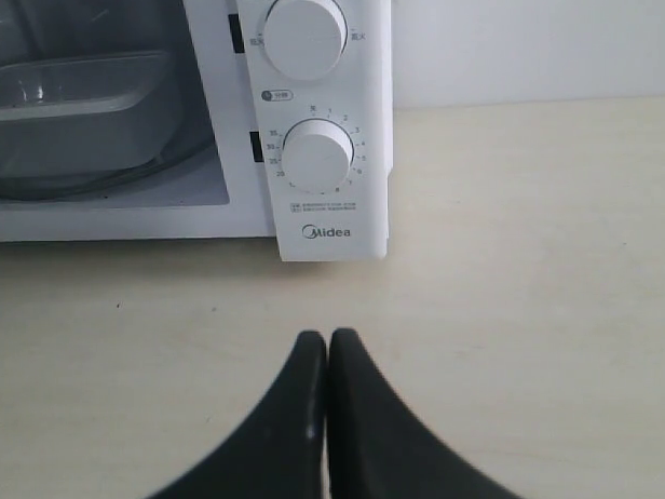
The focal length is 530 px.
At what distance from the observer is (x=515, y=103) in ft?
2.197

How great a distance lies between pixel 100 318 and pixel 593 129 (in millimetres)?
532

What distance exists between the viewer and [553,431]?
0.297 meters

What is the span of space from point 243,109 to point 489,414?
0.235m

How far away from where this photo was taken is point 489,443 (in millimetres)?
295

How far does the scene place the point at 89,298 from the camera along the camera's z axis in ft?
1.395

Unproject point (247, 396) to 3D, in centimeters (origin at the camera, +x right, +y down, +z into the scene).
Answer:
(-5.2, 9.1, 33.4)

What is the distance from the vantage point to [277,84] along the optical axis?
31.6cm

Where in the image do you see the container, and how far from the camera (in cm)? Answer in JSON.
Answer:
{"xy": [79, 103], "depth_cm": 39.5}

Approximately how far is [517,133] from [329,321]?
0.353 metres

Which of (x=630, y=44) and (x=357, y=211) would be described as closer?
(x=357, y=211)

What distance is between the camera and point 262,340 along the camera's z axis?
0.371m

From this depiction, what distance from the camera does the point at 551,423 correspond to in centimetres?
30.1

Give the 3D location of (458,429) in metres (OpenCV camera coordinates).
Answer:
(0.070, 0.100, 0.303)

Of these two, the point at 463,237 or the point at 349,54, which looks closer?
the point at 349,54

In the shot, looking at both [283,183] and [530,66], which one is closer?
[283,183]

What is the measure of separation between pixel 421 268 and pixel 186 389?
0.638 ft

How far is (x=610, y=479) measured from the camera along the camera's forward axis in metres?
0.273
